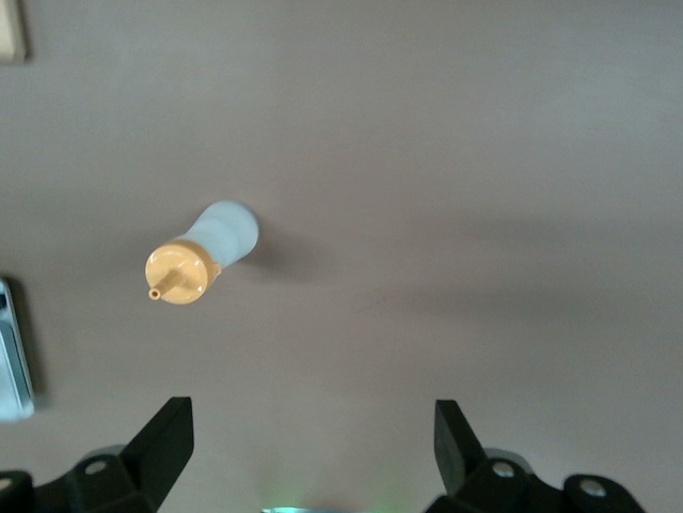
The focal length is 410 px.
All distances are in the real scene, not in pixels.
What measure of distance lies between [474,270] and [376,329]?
0.14 metres

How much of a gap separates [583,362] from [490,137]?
1.062 ft

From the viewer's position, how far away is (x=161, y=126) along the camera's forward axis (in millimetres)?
461

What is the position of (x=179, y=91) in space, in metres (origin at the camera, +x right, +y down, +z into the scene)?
(-0.180, -0.182, 0.448)

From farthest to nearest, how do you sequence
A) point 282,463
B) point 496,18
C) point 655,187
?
1. point 282,463
2. point 655,187
3. point 496,18

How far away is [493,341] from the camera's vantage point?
534 millimetres

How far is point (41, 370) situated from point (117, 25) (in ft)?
1.50

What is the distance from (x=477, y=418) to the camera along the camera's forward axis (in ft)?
1.87

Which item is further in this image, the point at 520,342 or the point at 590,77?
the point at 520,342

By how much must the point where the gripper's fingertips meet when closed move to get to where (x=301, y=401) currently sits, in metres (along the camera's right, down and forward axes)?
(-0.048, 0.137, 0.404)

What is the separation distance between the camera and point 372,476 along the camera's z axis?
606 millimetres

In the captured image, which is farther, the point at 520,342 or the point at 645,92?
the point at 520,342

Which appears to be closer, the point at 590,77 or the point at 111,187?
the point at 590,77

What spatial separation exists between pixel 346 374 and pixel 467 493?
469mm

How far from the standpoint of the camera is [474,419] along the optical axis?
572 mm

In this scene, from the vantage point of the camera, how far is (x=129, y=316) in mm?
534

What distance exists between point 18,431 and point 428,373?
59.3 centimetres

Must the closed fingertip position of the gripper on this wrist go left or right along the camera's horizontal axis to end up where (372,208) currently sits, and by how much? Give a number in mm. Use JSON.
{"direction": "right", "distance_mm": 45}

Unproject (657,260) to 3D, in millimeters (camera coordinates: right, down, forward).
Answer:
(380, 3, 496)

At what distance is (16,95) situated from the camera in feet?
1.49

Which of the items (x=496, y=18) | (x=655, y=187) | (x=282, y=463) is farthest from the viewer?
(x=282, y=463)

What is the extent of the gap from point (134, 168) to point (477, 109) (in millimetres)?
393

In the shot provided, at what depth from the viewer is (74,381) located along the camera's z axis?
1.855 feet

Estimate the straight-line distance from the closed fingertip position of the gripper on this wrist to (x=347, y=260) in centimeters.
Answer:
34.5

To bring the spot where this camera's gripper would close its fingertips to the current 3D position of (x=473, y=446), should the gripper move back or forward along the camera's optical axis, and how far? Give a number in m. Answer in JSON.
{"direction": "back", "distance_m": 0.048}

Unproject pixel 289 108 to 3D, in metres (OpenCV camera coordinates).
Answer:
(-0.060, -0.164, 0.452)

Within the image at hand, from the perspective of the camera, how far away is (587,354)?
53.7 cm
